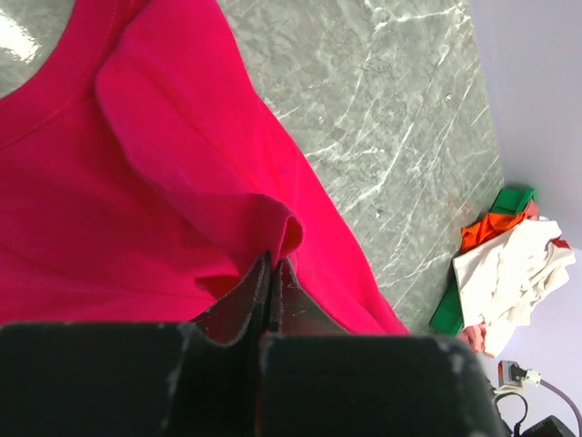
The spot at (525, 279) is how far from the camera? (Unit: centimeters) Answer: 68.3 cm
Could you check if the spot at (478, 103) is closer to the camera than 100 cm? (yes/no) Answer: yes
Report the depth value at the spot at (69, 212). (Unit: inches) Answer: 8.8 in
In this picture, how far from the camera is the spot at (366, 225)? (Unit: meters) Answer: 0.465 m
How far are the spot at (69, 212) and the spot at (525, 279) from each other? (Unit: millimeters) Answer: 762 mm
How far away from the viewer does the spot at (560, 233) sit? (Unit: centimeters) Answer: 71.8 cm
